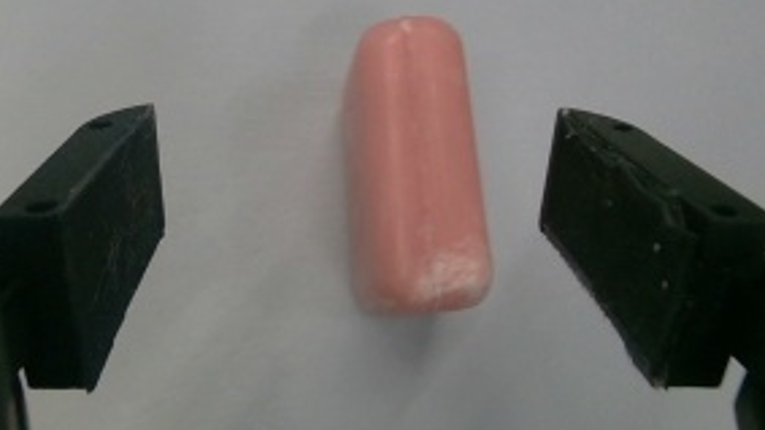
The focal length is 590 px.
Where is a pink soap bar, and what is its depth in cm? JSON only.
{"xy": [423, 252], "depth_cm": 13.7}
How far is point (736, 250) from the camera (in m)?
0.071
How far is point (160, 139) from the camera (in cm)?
19.8
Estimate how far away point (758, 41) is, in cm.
21.7
